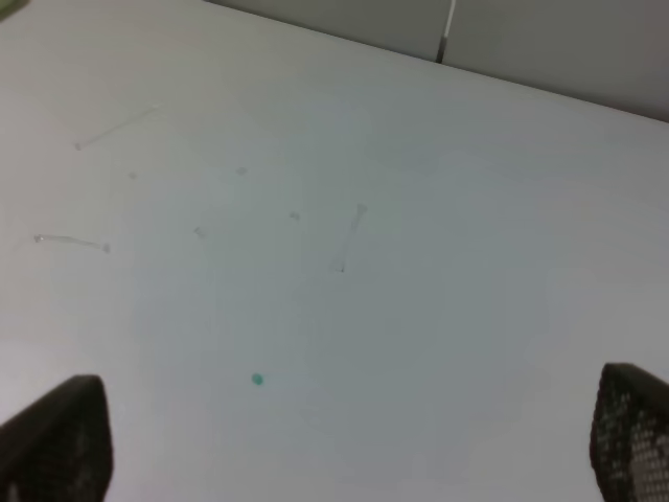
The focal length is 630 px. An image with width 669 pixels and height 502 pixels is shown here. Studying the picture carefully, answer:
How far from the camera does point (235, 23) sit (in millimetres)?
659

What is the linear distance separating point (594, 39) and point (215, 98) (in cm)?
36.2

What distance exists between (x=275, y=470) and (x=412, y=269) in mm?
178

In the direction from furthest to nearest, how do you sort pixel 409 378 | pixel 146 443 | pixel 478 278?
pixel 478 278, pixel 409 378, pixel 146 443

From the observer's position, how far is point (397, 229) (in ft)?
1.63

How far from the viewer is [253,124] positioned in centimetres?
55.9

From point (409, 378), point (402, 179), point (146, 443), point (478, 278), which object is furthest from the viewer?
point (402, 179)

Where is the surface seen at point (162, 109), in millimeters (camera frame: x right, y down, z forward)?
(-151, -125, 561)

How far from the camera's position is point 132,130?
54.1 cm

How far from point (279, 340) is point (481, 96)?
13.18 inches

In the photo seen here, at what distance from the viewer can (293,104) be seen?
0.58m

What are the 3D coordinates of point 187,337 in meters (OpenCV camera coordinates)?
(-0.096, 0.055, 0.413)

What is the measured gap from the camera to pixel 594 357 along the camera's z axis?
0.44 meters

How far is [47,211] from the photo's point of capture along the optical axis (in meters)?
0.47

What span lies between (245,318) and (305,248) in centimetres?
7.6

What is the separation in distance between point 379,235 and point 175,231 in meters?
0.15

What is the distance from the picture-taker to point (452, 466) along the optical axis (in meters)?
0.38

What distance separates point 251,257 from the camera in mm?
461

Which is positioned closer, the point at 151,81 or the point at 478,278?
the point at 478,278

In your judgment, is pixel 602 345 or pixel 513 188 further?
pixel 513 188

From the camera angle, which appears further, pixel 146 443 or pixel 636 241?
pixel 636 241

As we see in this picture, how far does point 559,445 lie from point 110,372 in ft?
0.92

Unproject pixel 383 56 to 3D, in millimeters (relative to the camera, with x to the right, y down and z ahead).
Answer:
(48, -197, 644)
